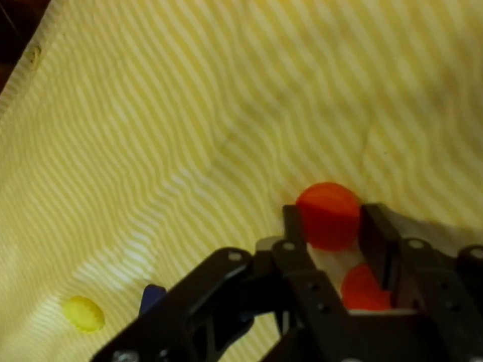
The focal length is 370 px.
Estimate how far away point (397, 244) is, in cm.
13.0
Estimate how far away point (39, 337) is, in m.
0.317
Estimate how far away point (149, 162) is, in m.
0.218
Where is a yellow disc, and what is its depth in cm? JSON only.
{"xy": [81, 310], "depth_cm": 28.0}
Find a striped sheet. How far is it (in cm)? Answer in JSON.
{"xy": [186, 107], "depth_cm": 19.8}
